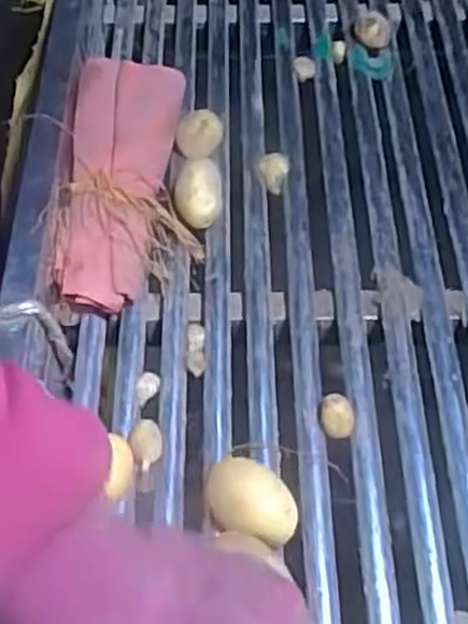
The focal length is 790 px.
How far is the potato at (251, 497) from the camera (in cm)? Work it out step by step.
Edges: (205, 484), (298, 515)
Real size: about 5.9 cm
Apparent size = sqrt((298 - 205)^2 + (515 - 484)^2) = 98 px
Distance from the camera = focal length * real size / apparent size = 790 * 5.9 / 98 = 47.6 cm
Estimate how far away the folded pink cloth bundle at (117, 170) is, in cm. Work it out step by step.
Edges: (152, 65), (115, 313)
Real size: about 19.6 cm
Apparent size = sqrt((152 - 115)^2 + (313 - 65)^2) = 251 px
Distance from the camera = focal length * real size / apparent size = 790 * 19.6 / 251 = 61.7 cm
